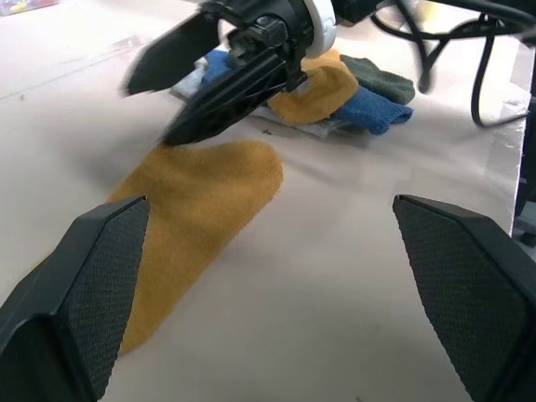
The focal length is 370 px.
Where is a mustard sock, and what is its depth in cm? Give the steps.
Pixel: (332, 86)
Endpoints: (279, 116), (345, 65)
Size in the image = √((345 - 279)² + (116 - 65)²) = 83 px
Physical size ≈ 6.2 cm
Depth = focal length × physical size / size in the image = 370 × 6.2 / 83 = 27.6 cm
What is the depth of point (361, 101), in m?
0.278
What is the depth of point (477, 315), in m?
0.068
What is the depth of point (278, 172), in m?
0.236
